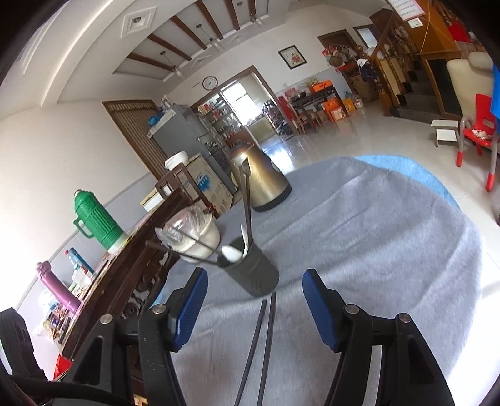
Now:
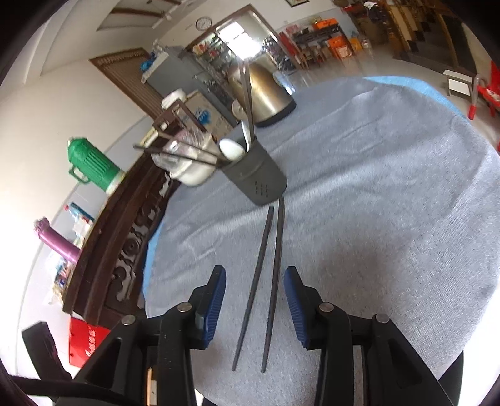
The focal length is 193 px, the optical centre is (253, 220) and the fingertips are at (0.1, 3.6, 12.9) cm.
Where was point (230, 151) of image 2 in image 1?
[229, 255]
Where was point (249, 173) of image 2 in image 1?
[246, 273]
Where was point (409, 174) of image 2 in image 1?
[386, 270]
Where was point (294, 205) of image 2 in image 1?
[284, 300]
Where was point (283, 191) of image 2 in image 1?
[275, 285]
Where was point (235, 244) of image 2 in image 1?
[232, 328]
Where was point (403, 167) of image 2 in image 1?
[381, 263]
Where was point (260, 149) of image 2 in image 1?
[256, 251]
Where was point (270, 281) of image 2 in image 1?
[262, 361]
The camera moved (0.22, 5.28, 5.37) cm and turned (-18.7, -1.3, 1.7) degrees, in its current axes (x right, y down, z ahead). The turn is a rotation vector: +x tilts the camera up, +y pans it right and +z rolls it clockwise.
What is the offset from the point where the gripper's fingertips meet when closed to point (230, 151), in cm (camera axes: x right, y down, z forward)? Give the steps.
Match in image 1: (229, 255)
Lens distortion: too large to triangulate
Depth by eye ≈ 25.6 cm
Right of the camera ≈ -3.2 cm
Down from the camera ≈ -9.6 cm
From the fingertips = (right, down, depth) − fingertips = (-3.2, -9.6, 25.6) − (0.1, 3.6, 12.9) = (-3.3, -13.2, 12.7) cm
Between the fingers? no
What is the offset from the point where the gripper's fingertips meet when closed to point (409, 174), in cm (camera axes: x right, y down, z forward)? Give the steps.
Match in image 1: (386, 270)
Lens distortion: too large to triangulate
Depth by eye ≈ 18.7 cm
Right of the camera ≈ 20.8 cm
Down from the camera ≈ -6.1 cm
From the fingertips = (right, down, depth) − fingertips = (20.8, -6.1, 18.7) − (0.1, 3.6, 12.9) = (20.7, -9.7, 5.8) cm
Between the fingers? no
